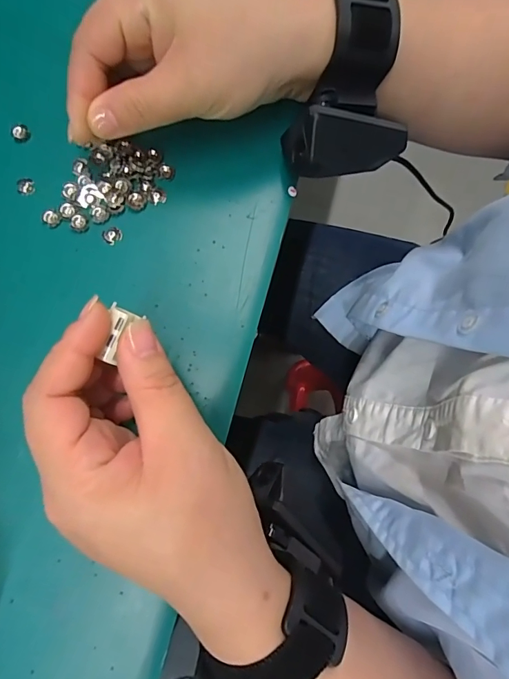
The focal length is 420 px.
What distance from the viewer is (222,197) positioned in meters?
0.245

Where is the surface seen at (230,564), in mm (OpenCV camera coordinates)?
(-9, 84, 156)

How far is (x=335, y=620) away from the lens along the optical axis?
0.586 ft

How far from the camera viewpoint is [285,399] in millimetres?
953

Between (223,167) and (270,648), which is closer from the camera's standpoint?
(270,648)

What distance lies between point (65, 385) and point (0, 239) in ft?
0.427

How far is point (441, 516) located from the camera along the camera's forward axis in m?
0.197

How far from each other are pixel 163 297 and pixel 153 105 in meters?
0.094

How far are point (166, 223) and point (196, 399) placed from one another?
0.336ft

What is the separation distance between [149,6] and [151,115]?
0.137 ft

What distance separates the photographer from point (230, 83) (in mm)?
198

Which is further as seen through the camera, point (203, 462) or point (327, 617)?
point (327, 617)

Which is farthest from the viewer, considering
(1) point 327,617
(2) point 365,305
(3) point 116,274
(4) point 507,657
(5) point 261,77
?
(2) point 365,305

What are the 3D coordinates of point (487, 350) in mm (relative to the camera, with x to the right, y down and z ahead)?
(101, 5, 182)

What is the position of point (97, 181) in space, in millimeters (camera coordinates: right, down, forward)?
(-89, -90, 239)

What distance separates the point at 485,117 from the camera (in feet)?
0.825

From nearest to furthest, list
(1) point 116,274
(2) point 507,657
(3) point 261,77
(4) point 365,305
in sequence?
(2) point 507,657
(3) point 261,77
(1) point 116,274
(4) point 365,305

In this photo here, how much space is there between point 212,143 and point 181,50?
0.059 m

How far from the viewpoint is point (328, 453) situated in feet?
1.252

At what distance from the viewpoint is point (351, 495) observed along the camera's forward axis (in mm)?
256

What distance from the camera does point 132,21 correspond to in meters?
0.186

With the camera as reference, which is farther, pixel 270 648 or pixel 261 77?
pixel 261 77

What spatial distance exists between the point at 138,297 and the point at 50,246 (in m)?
0.057
